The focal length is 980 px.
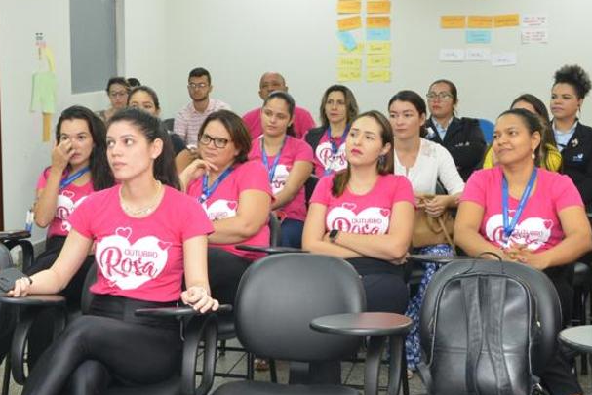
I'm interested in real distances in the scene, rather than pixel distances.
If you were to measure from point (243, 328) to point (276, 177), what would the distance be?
193 centimetres

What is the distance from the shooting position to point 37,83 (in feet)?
23.5

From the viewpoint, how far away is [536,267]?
12.5 ft

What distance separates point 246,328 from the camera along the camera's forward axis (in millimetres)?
3264

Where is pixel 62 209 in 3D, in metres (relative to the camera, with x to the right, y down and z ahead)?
(-0.99, 0.05, 4.14)

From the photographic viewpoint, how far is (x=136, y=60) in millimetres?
9058

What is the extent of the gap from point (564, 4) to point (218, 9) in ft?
10.6

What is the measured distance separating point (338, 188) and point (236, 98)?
563 cm

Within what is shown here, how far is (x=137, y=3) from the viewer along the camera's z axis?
9.04 meters

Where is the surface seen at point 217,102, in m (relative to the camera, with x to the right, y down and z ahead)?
(-0.64, -0.77, 7.91)

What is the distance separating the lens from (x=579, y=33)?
895 centimetres

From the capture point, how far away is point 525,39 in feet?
29.7

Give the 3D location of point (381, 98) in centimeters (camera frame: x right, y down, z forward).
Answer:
(82, -95, 938)

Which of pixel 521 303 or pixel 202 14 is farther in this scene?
pixel 202 14

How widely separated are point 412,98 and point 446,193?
526 millimetres

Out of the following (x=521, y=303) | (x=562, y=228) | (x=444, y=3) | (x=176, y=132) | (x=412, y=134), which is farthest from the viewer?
(x=444, y=3)

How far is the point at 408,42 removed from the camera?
9.26 metres

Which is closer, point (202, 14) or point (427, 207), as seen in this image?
point (427, 207)

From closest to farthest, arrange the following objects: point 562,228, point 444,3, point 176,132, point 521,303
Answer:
point 521,303, point 562,228, point 176,132, point 444,3

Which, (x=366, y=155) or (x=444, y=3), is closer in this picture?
(x=366, y=155)

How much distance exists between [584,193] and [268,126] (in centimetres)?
168

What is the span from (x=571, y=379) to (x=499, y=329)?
820mm

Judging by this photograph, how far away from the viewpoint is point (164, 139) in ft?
11.2
